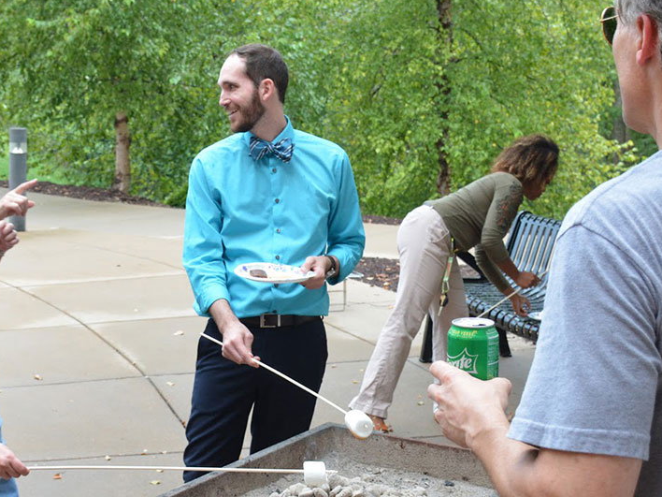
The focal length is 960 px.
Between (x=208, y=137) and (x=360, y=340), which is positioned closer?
(x=360, y=340)

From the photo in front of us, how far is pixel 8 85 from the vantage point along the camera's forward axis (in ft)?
54.5

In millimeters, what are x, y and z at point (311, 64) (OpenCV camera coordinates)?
(-350, -3332, 17442)

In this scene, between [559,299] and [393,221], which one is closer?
[559,299]

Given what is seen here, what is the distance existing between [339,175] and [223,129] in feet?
46.8

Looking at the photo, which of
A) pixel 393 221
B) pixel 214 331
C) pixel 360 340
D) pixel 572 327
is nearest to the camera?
pixel 572 327

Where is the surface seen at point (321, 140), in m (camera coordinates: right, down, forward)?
(-0.04, -0.46, 4.09)

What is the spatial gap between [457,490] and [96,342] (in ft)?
15.0

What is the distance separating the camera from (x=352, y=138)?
60.2 ft

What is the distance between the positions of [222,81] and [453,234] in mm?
2497

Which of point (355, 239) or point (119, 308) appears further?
point (119, 308)

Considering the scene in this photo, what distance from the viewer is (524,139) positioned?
612 centimetres

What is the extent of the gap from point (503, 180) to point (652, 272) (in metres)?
4.63

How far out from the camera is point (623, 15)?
155 centimetres

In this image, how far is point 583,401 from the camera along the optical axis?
136 cm

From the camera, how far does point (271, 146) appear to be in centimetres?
390

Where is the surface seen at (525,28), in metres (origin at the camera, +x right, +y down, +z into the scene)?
(3.33, -3.77, 16.85)

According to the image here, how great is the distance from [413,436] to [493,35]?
12.2 meters

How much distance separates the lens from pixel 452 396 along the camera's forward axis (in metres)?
1.66

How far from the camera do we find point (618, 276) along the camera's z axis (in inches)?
53.6

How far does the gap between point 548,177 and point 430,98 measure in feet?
36.6

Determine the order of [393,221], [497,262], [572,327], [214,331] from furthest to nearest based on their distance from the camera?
[393,221]
[497,262]
[214,331]
[572,327]

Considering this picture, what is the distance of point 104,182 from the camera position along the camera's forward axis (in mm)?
21573
